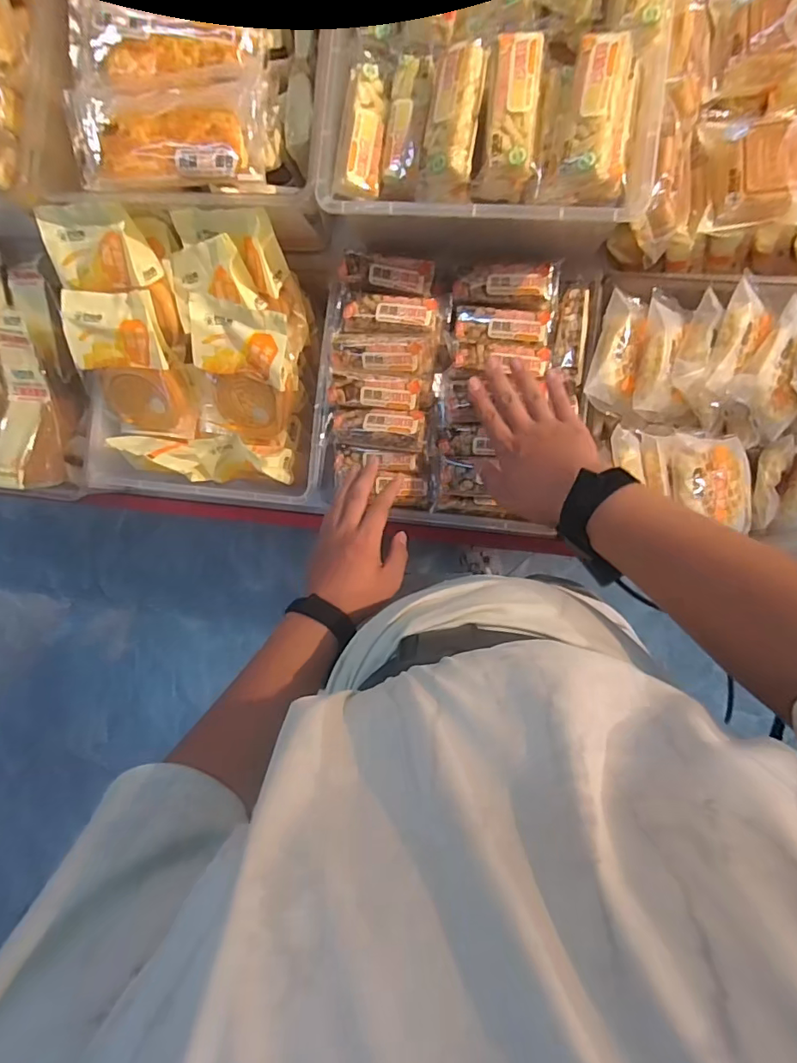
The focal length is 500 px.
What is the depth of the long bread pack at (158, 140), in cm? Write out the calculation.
Endpoints: (73, 140), (267, 140)
Real size ~ 19.3 cm
Size in pixels = 267 - 73 = 194 px
Depth = focal length * real size / size in pixels = 500 * 19.3 / 194 = 49.7 cm
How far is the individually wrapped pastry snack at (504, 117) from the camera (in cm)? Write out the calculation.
Endpoints: (524, 31), (500, 203)
Real size ~ 14.9 cm
Size in pixels = sqrt((524 - 500)**2 + (203 - 31)**2) = 174 px
Depth = focal length * real size / size in pixels = 500 * 14.9 / 174 = 42.8 cm
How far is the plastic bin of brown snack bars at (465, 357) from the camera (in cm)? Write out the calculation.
Endpoints: (475, 233), (438, 528)
Real size ~ 33.3 cm
Size in pixels = sqrt((475 - 438)**2 + (528 - 233)**2) = 297 px
Depth = focal length * real size / size in pixels = 500 * 33.3 / 297 = 56.1 cm
